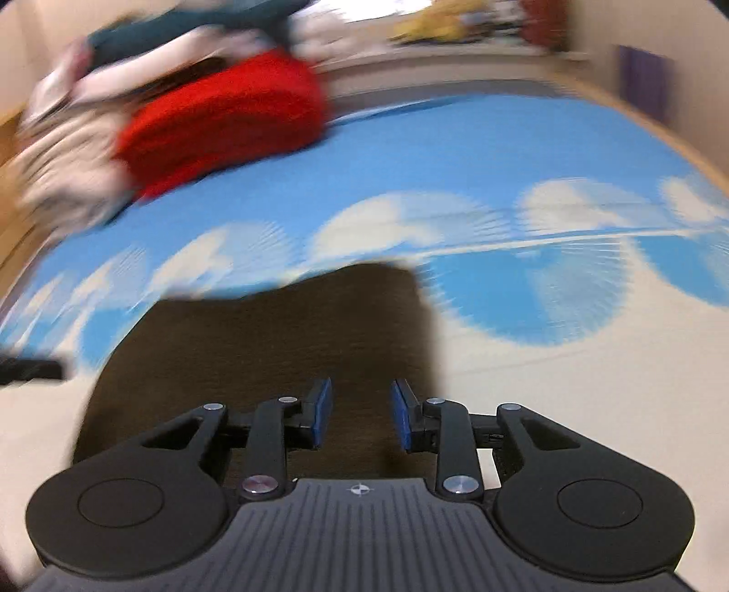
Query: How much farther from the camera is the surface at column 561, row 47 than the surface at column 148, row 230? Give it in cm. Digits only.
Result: 15.4
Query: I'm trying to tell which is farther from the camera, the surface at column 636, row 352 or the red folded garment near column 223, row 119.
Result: red folded garment near column 223, row 119
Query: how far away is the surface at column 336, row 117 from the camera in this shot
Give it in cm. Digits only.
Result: 90.3
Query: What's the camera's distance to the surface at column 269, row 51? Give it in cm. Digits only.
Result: 74.7
